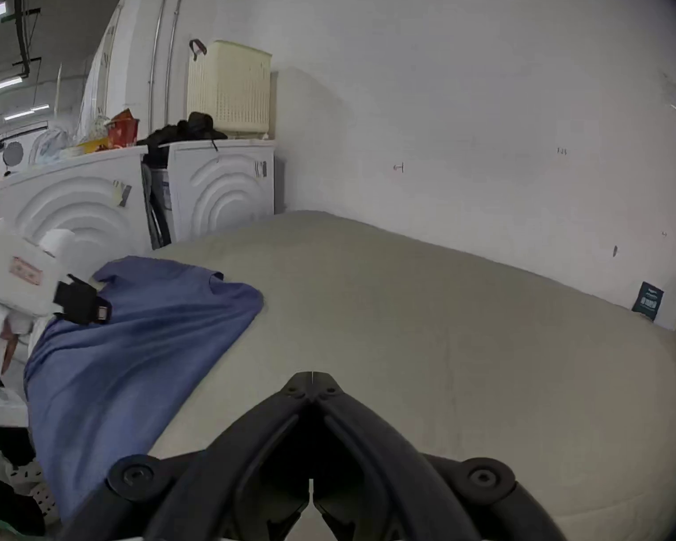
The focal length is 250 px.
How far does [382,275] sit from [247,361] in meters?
0.396

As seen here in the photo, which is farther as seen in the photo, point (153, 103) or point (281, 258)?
point (153, 103)

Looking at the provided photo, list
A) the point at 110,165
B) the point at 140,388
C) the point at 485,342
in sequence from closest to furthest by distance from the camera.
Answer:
the point at 140,388
the point at 485,342
the point at 110,165

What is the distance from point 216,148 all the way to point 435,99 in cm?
86.8

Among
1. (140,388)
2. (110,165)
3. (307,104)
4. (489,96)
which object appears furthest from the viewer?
(307,104)

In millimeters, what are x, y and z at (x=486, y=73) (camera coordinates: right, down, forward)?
(565, -707, 631)

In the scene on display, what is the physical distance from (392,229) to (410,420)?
890 mm

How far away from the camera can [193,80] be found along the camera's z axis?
81.8 cm

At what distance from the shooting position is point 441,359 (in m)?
0.367

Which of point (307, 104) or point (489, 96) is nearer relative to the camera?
point (489, 96)

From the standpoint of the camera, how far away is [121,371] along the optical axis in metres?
0.249

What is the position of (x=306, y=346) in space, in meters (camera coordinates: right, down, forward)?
(-0.047, 0.118, 0.375)

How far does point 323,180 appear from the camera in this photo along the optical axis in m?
1.164

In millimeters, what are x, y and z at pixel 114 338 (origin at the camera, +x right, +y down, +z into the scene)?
(-350, 112, 284)

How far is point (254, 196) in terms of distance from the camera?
3.561ft

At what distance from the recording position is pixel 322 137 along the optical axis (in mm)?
1083

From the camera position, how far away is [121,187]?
558 mm

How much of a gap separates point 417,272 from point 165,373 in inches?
24.11

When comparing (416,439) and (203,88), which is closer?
(416,439)

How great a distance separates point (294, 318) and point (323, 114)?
1015 mm

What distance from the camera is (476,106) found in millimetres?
708

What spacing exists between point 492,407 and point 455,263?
1.817 feet

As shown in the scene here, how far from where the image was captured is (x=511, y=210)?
77.9cm
